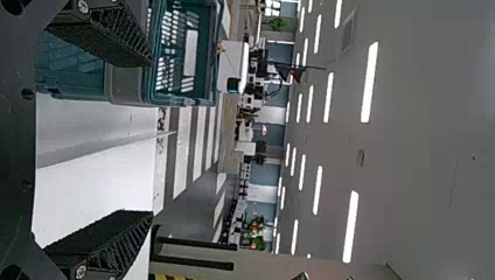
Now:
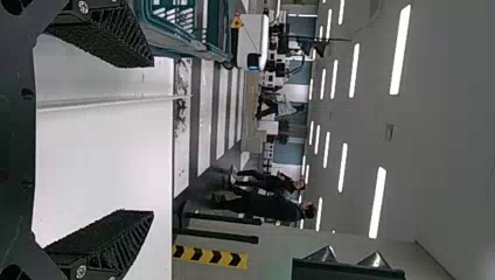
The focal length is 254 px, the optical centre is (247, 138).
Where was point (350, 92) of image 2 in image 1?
[325, 118]
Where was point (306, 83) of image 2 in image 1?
[283, 106]
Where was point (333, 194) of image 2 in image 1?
[308, 216]
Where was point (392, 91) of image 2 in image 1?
[363, 119]
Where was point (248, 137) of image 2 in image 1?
[225, 157]
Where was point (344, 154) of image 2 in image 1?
[319, 177]
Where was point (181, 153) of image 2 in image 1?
[157, 175]
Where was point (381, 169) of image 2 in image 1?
[353, 193]
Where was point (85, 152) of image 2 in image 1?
[72, 197]
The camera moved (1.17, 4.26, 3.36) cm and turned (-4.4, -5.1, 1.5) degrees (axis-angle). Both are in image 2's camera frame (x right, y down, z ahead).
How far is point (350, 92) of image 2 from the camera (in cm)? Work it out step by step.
Match in image 1: (325, 118)
Lens distortion: small
Without the rotation = (325, 118) rotated by (4.4, 5.1, -1.5) degrees = (351, 95)
Shift in y = 95 - 92 = 3 px, too small to triangulate
Depth ≈ 624.4 cm
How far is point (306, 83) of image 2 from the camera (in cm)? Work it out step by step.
Match in image 1: (283, 106)
Lens distortion: small
Without the rotation = (283, 106) rotated by (4.4, 5.1, -1.5) degrees = (306, 84)
Shift in y = 84 - 83 = 1 px, too small to triangulate
Depth ≈ 1170.3 cm
